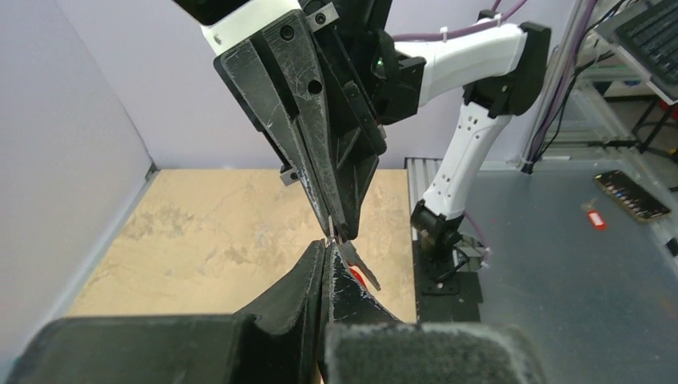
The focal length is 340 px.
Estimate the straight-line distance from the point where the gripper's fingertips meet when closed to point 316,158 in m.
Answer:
0.051

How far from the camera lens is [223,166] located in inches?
39.63

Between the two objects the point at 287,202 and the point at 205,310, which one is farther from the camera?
the point at 287,202

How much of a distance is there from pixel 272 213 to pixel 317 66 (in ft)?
2.263

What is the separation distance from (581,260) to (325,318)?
2.574ft

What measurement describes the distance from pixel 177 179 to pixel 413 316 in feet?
2.386

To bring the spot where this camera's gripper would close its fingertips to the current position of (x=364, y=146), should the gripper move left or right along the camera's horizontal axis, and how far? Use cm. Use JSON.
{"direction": "right", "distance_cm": 2.1}

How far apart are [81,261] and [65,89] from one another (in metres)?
0.377

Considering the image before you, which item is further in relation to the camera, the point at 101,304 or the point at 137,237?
the point at 137,237

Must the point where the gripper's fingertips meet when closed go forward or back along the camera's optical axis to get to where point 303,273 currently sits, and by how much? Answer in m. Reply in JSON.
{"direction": "back", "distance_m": 0.043}

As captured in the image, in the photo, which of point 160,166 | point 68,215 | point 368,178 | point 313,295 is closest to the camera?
point 313,295

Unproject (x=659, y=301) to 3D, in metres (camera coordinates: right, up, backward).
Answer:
(0.571, -0.193, -0.617)

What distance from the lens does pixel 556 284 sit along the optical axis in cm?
65.4

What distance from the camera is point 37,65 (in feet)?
2.184

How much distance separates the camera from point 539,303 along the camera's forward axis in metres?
0.629

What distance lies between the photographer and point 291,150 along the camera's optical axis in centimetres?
18.2

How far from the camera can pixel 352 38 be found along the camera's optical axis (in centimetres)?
27.8

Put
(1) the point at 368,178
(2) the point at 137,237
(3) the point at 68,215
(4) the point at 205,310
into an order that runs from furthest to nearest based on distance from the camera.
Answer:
(2) the point at 137,237
(3) the point at 68,215
(4) the point at 205,310
(1) the point at 368,178

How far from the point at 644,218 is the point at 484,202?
0.324 m

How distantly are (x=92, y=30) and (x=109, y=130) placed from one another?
224 mm

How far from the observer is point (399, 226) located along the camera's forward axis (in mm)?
787

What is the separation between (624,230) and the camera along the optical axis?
0.726 metres

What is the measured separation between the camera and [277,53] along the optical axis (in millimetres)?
185

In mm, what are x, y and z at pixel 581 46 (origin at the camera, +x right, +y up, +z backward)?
(451, 283, -644)

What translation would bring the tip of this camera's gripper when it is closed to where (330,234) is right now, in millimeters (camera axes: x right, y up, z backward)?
(1, 6, -17)

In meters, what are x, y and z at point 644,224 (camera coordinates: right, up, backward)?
(0.651, -0.064, -0.735)
